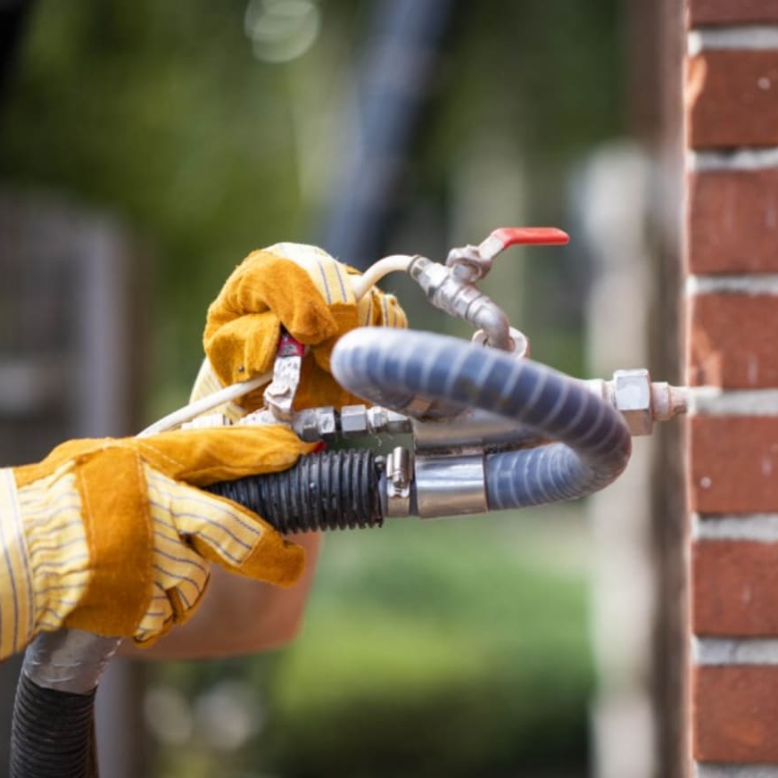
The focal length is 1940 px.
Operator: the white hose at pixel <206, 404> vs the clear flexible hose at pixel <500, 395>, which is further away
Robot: the white hose
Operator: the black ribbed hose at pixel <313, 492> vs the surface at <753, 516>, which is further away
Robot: the surface at <753, 516>
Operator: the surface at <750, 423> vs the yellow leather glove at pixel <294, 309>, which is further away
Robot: the surface at <750, 423>
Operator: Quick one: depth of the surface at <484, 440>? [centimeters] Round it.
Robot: 92 centimeters
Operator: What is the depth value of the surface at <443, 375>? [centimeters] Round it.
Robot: 81 centimeters
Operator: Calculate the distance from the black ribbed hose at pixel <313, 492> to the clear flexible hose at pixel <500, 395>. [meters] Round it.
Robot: 0.14 meters
